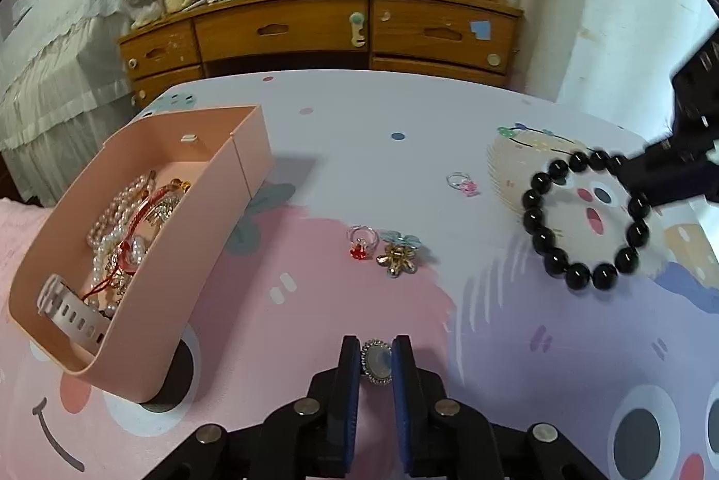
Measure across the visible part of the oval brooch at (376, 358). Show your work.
Actual span: about 2.0 cm
Edges: (376, 338), (376, 385)
Apparent span = 385 - 338 = 47 px
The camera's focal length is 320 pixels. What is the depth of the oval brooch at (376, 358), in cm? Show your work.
Depth = focal length * actual span / apparent span = 320 * 2.0 / 47 = 13.6 cm
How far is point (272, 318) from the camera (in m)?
0.143
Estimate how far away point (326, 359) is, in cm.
13.2
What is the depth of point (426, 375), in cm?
9.2
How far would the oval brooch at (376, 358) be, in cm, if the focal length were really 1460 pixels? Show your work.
Depth = focal length * actual span / apparent span = 1460 * 2.0 / 47 = 62.1 cm
